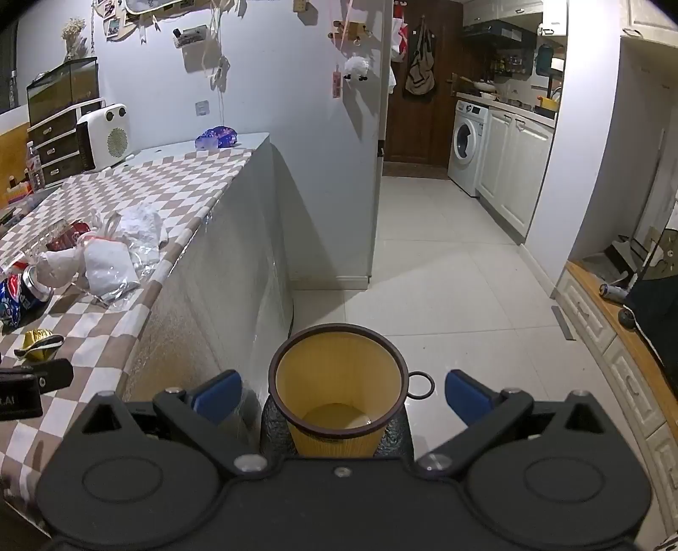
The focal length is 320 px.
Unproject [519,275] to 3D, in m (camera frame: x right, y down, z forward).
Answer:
(1.028, -0.111, 1.673)

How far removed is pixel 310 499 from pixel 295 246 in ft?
4.474

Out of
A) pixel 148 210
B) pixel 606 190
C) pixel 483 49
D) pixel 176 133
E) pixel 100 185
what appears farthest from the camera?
pixel 483 49

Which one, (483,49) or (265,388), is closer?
(265,388)

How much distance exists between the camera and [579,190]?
121.7 centimetres

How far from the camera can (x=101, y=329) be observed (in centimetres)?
26.8

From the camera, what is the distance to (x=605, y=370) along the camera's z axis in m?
1.080

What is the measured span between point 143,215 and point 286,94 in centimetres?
82.5

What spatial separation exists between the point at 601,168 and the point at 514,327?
911 mm

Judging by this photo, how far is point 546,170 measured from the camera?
1.476m

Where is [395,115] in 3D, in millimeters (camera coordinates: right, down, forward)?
(493, -1794, 2789)

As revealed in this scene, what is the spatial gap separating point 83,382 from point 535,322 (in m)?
1.666

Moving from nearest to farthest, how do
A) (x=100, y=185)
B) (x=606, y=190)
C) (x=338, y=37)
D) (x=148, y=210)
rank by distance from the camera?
(x=148, y=210) < (x=100, y=185) < (x=338, y=37) < (x=606, y=190)

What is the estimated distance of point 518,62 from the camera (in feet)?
6.461

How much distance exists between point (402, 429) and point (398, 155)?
2.974 metres

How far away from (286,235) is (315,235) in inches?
4.93

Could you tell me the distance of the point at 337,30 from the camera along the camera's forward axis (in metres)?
0.798

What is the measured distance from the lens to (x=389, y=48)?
87.4 cm

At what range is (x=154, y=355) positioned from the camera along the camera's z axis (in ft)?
0.969

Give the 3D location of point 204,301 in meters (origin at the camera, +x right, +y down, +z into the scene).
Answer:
(-0.222, 0.011, 0.461)

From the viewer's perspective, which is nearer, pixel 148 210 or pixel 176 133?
pixel 148 210

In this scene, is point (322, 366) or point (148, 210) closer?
point (148, 210)

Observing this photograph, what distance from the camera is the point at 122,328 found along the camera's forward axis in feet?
0.878
